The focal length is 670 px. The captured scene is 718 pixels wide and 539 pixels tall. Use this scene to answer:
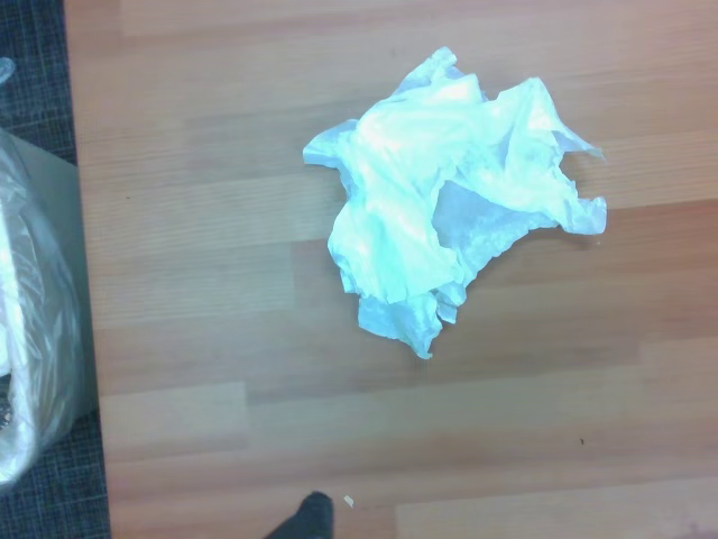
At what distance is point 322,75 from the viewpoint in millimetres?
417

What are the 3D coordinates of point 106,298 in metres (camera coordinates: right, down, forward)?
(-0.160, 0.015, 0.414)

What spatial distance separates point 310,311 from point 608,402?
18.9 centimetres

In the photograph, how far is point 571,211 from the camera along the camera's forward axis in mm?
394

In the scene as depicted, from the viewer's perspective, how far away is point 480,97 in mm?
395

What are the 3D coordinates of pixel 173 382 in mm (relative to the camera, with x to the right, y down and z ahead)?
(-119, 66, 411)

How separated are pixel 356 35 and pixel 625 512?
1.091 feet

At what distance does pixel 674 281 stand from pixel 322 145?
0.750 ft

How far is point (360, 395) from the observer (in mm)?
410

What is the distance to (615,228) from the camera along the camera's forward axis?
0.411 metres

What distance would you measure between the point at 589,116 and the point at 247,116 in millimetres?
210

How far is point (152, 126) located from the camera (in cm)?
41.7

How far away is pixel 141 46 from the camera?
419 millimetres

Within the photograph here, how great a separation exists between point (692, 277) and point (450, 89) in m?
0.186

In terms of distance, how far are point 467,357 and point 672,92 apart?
0.205 meters

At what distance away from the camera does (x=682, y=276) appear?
0.411 meters

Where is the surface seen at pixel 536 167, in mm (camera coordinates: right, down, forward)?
(98, -62, 394)

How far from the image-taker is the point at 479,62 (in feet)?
1.364
